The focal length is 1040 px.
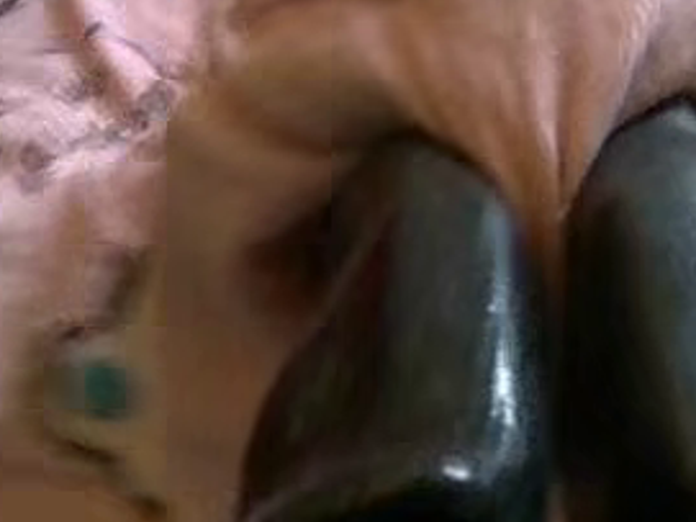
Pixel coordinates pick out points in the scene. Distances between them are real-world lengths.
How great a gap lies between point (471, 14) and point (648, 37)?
0.014 metres

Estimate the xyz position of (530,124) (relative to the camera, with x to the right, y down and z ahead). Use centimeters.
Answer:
(1.3, -1.0, 7.3)

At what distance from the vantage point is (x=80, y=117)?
0.508 meters

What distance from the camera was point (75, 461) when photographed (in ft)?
1.551

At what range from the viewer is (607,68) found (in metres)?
0.076

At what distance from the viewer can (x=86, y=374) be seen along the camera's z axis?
1.536 feet

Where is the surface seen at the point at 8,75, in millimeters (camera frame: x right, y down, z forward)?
(-161, -89, 522)

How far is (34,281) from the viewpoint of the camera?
1.595ft

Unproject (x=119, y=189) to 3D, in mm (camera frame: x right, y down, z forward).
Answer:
(-103, -33, 488)

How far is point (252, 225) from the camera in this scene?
0.314 feet

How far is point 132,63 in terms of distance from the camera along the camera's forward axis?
1.768ft

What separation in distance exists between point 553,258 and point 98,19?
1.769ft

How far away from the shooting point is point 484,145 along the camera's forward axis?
0.073 metres

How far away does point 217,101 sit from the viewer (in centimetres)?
9.2
